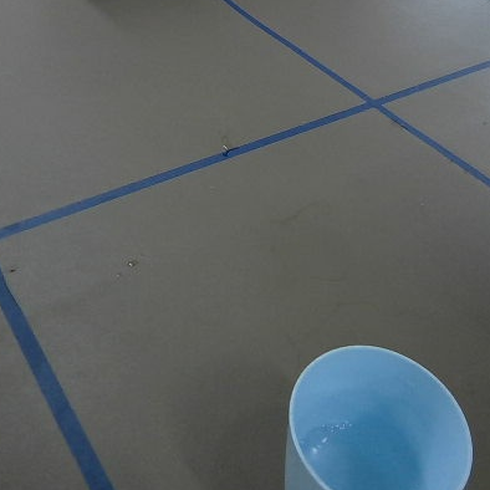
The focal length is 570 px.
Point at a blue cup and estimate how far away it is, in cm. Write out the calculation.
Position in the image: (377, 425)
Edges: (289, 419), (465, 419)
Size in the image = 465 - 289 = 176 px
Actual size ~ 8.1 cm
Depth = focal length * actual size / size in the image = 570 * 8.1 / 176 = 26.2 cm
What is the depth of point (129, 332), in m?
0.357
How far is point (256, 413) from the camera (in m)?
0.326
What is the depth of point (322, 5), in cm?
79.8
